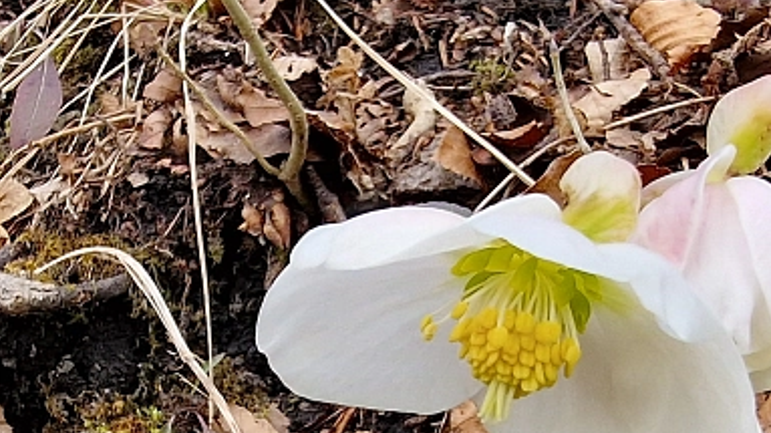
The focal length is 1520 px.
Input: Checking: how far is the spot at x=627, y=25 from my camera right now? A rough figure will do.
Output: 430 mm
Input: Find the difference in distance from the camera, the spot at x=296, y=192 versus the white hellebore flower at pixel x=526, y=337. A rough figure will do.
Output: 149 mm
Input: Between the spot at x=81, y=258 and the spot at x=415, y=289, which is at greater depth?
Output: The spot at x=81, y=258
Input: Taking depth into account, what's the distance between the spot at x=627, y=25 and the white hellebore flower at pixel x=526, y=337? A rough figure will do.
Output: 199 mm
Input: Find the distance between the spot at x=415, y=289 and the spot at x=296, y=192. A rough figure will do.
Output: 143 mm
